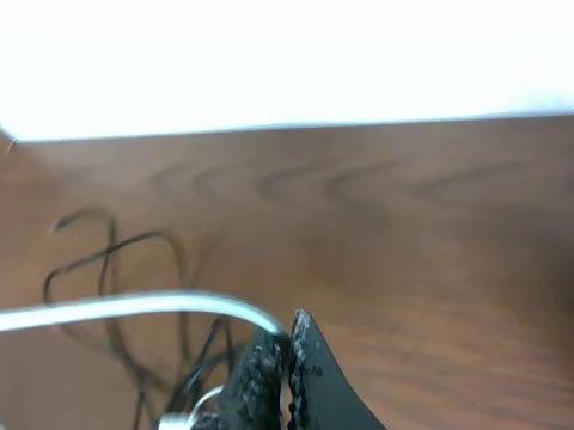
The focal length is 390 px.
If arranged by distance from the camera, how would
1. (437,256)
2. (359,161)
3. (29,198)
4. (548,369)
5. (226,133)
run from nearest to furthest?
(548,369)
(437,256)
(359,161)
(226,133)
(29,198)

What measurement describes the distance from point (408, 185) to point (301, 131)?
17.5 cm

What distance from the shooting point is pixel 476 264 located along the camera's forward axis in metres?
0.35

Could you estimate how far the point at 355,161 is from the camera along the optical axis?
46.6cm

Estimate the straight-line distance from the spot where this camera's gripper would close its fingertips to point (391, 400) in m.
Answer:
0.26

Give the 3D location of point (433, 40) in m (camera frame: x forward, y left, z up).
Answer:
(0.389, -0.146, 0.175)

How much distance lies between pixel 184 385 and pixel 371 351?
0.621 ft

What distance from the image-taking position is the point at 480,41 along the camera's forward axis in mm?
374

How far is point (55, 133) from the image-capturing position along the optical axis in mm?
809

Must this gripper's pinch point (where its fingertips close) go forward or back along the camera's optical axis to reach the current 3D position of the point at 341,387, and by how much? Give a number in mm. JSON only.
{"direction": "back", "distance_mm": 29}

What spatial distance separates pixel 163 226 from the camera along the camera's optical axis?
1.726 feet

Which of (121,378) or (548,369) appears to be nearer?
(548,369)

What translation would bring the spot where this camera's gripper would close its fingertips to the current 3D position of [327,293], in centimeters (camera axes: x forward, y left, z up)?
(29.2, -4.3, -4.3)

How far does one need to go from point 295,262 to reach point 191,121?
345mm

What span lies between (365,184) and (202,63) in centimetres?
27.6

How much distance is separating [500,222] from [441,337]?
12.2 centimetres

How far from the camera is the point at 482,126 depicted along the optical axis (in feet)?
1.41

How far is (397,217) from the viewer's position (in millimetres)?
404

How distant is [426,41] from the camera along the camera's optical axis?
0.39 meters

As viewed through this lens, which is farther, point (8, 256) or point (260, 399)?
point (8, 256)

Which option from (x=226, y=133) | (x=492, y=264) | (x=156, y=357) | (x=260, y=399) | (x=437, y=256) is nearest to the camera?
(x=260, y=399)

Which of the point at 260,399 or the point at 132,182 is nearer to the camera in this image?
the point at 260,399

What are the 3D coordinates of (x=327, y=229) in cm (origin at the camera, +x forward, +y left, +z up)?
(42.8, -4.4, -1.6)

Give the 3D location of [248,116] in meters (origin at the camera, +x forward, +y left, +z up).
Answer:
(0.583, 0.059, 0.149)

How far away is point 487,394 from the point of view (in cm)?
29.5

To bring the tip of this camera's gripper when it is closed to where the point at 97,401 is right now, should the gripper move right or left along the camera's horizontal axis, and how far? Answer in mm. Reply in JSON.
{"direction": "left", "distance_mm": 202}

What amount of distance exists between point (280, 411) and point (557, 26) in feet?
1.37
